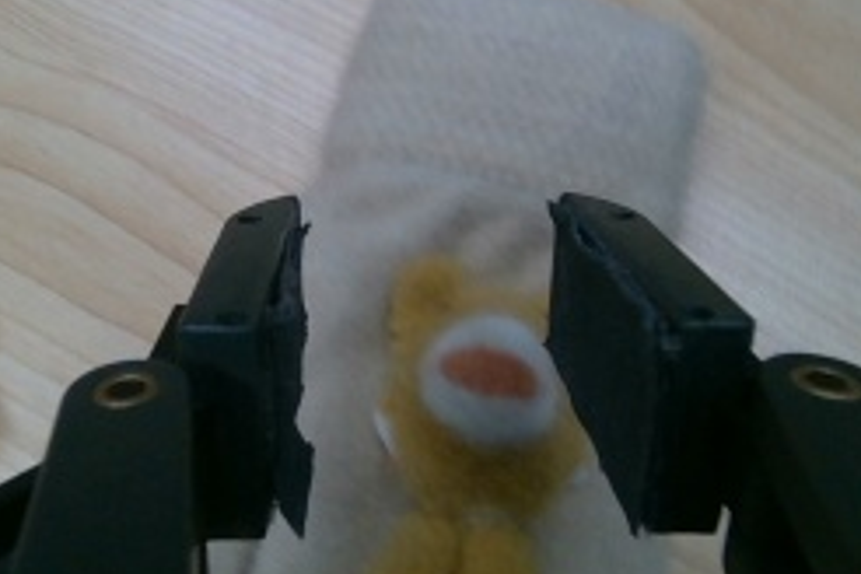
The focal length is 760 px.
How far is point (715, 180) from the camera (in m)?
0.166
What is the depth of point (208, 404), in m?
0.071
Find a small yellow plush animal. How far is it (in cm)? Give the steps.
Location: (481, 432)
Edge pixels: (388, 438), (579, 463)
Size in the image = sqrt((579 - 388)^2 + (463 - 438)^2) = 193 px
Actual size: about 3.5 cm
Distance = focal length * actual size / size in the image = 760 * 3.5 / 193 = 13.8 cm
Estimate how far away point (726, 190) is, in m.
0.165
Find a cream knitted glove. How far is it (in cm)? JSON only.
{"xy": [519, 99], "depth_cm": 17.3}
